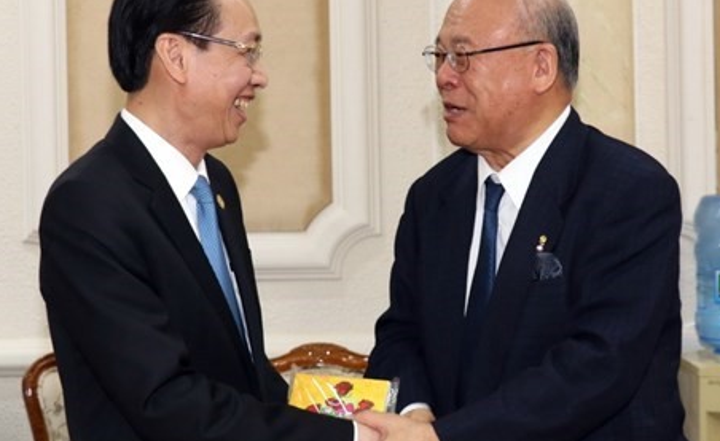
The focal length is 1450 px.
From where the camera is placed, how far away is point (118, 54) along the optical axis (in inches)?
101

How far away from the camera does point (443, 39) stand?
9.49ft

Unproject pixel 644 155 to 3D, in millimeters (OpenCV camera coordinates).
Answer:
(529, -122, 2681)

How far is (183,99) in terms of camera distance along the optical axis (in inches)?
102

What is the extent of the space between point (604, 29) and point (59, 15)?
1919 millimetres

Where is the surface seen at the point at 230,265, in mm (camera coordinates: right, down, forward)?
(-239, 82, 2663)

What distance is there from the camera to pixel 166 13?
2.54 m

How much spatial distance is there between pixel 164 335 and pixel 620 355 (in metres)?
0.78

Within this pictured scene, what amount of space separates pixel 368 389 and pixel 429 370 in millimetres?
124

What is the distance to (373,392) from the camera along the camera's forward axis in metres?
2.80

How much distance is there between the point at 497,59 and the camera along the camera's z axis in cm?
279

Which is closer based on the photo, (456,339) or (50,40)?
(456,339)

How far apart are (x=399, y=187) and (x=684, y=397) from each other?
1298 millimetres

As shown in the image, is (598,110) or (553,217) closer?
(553,217)

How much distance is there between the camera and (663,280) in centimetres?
257

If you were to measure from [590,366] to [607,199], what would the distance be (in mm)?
306

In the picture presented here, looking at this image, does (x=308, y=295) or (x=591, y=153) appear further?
(x=308, y=295)

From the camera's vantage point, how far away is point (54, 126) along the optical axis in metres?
5.18

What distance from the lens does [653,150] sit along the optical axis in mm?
5085

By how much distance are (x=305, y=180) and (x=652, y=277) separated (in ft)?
9.13

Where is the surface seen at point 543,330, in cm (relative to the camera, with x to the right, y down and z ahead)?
(33, 20, 257)
